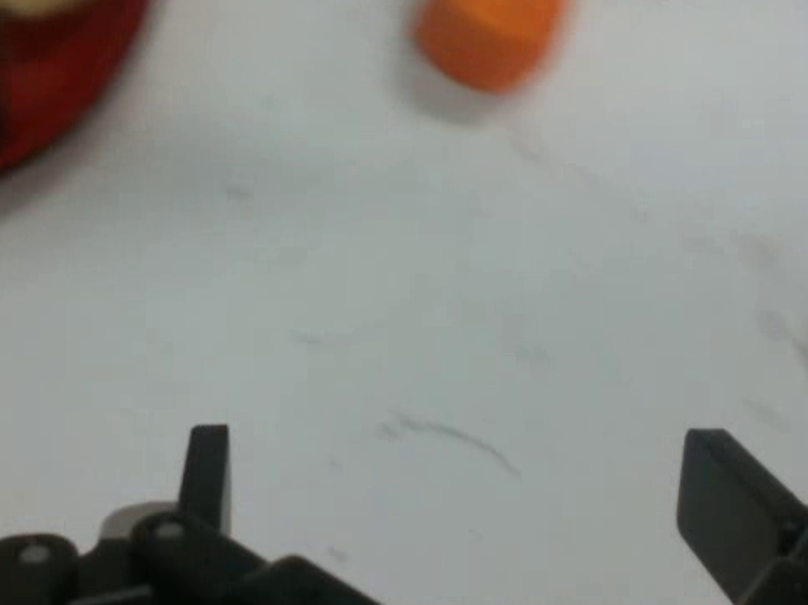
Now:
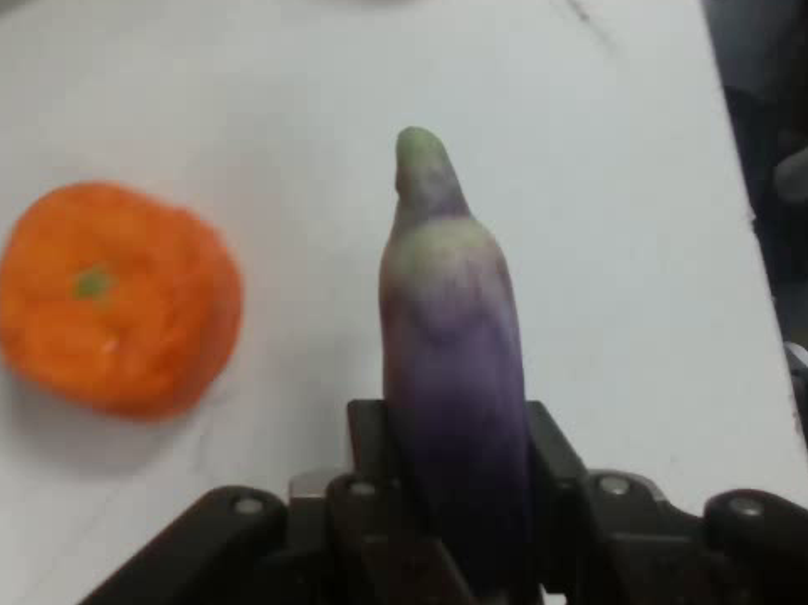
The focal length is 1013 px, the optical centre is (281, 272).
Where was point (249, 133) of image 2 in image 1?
out of view
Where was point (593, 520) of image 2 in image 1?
on the gripper
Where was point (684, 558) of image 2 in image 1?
on the gripper
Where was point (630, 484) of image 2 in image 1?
on the gripper
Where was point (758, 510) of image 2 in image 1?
out of view
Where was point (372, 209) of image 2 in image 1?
out of view
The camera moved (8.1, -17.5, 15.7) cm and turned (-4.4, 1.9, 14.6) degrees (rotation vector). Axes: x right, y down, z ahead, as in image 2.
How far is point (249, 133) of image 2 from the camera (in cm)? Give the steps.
In image 1: out of view, so can't triangulate
Estimated depth ≈ 28.4 cm
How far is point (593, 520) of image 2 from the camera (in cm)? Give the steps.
In image 1: it moves with the camera, so can't triangulate
Estimated depth ≈ 12.6 cm
